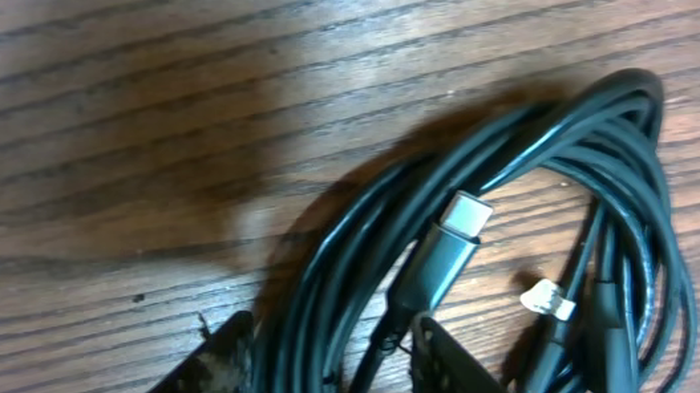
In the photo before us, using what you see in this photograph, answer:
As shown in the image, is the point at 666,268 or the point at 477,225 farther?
the point at 666,268

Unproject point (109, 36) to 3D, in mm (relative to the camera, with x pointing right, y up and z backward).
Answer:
(-50, 33, -86)

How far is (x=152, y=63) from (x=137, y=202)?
1.25 inches

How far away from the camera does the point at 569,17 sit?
0.11 m

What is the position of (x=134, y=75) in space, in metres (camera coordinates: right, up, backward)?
(-0.046, 0.026, -0.090)

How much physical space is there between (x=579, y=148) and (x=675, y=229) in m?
0.07

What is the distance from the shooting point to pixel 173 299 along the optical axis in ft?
0.36

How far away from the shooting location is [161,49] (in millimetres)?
89

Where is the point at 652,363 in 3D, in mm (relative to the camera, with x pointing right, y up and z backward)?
(98, -54, -142)

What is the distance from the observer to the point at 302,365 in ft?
0.34

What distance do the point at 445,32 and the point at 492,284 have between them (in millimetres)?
74

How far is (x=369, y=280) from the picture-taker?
9.9 cm

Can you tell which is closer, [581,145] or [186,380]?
[186,380]

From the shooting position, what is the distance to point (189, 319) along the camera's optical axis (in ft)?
0.36

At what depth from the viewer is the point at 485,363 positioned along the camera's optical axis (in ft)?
0.46

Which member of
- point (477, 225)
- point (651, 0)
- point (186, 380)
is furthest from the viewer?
point (651, 0)

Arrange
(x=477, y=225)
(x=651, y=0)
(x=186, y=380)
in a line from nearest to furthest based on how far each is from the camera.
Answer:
1. (x=186, y=380)
2. (x=477, y=225)
3. (x=651, y=0)

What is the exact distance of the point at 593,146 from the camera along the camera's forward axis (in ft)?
0.35

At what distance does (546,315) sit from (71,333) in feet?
0.43

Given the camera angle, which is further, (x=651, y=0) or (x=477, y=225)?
(x=651, y=0)

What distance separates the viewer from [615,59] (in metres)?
0.12

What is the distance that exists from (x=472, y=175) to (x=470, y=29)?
3.7cm

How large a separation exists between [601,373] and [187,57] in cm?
14.2
